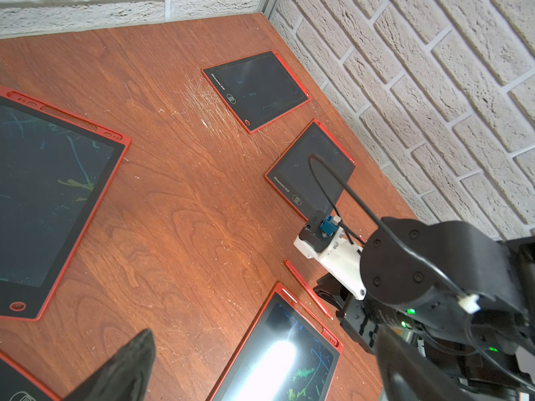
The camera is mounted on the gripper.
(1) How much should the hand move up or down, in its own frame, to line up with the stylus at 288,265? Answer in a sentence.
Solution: You'd move 150 millimeters down.
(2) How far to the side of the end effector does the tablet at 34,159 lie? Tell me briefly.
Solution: Looks like 268 millimeters to the left.
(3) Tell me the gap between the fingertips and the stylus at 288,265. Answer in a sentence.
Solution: It's 264 millimeters.
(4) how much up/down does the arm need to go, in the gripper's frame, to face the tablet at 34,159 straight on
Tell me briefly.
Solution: Around 17 millimeters up, I think.
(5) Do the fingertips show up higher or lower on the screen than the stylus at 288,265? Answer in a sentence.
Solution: The fingertips are lower in the photo.
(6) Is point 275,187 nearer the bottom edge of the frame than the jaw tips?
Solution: No.
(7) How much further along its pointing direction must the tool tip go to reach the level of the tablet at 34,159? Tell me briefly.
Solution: About 191 millimeters along the axis.
